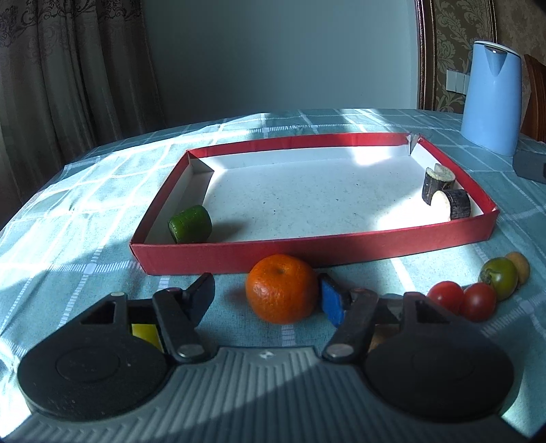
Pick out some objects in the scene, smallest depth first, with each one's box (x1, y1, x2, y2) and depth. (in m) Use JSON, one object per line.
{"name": "red cherry tomato", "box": [427, 281, 464, 315], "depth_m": 0.120}
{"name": "black and white cylinder", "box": [431, 189, 471, 221], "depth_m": 0.176}
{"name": "green cucumber piece", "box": [168, 205, 212, 244], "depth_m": 0.193}
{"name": "black and white cylinder", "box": [422, 164, 455, 205], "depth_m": 0.206}
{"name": "red cardboard box", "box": [130, 133, 499, 275], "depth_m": 0.248}

